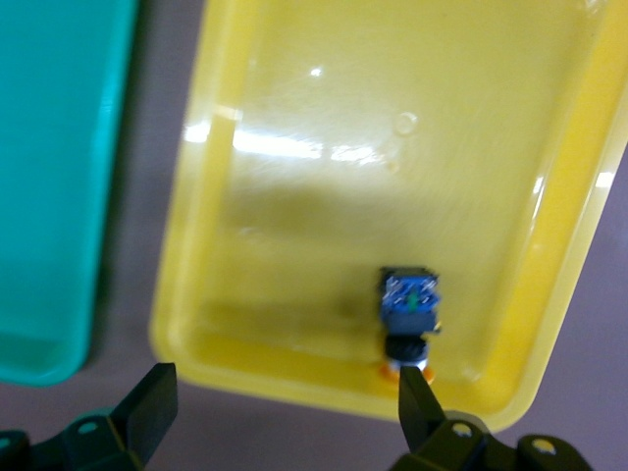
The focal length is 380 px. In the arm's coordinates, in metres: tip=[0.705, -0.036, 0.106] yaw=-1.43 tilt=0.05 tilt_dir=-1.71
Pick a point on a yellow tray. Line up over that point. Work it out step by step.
Yellow tray: at (363, 136)
Going straight down, the gripper lands at: (292, 301)
Error right in the image ≈ 0.049 m
Error up in the image ≈ 0.113 m
Image right, in the arm's axes = (cos(yaw), sin(yaw)) = (cos(-1.43), sin(-1.43)) = (0.140, -0.990)
Image up, in the arm's axes = (-sin(yaw), cos(yaw)) = (0.990, 0.140)
Move = error right * image right + error up * image up = 0.049 * (0.140, -0.990) + 0.113 * (0.990, 0.140) = (0.119, -0.033) m
Target = tip + move = (0.705, -0.036) + (0.119, -0.033) = (0.824, -0.069) m
Length of the move = sqrt(0.119^2 + (-0.033)^2) = 0.123 m
Lined up to begin with (within 0.02 m)? 0.123 >= 0.02, so no
